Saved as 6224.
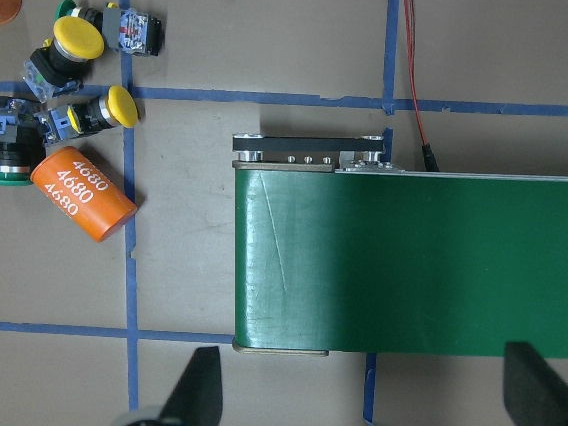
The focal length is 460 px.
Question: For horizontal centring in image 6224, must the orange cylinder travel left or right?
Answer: right

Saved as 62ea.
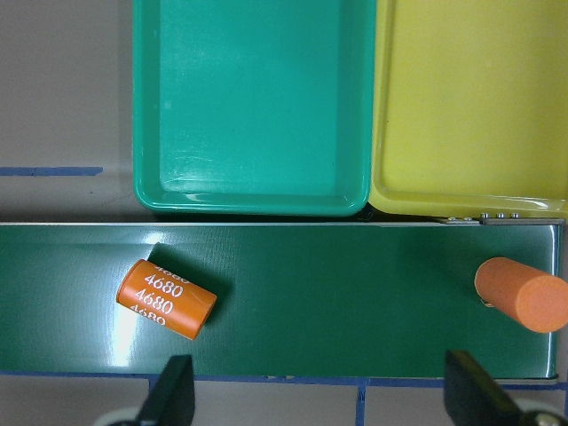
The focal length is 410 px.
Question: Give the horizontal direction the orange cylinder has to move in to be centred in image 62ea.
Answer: right

